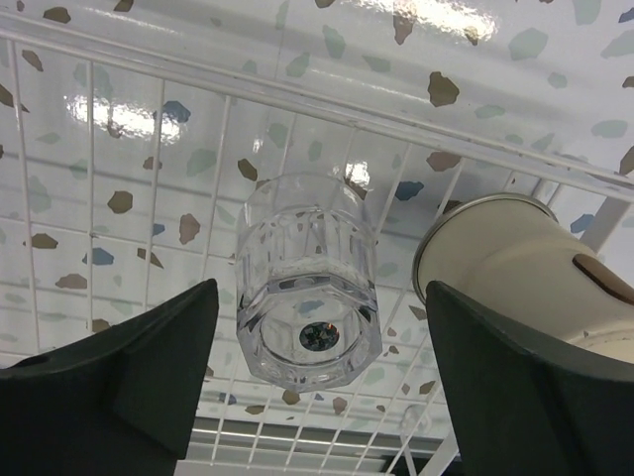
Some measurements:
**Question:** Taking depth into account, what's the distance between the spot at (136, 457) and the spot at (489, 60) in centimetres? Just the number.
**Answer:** 22.1

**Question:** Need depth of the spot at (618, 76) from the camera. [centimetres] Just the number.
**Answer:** 20.7

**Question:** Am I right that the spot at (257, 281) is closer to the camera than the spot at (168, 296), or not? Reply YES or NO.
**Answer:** YES.

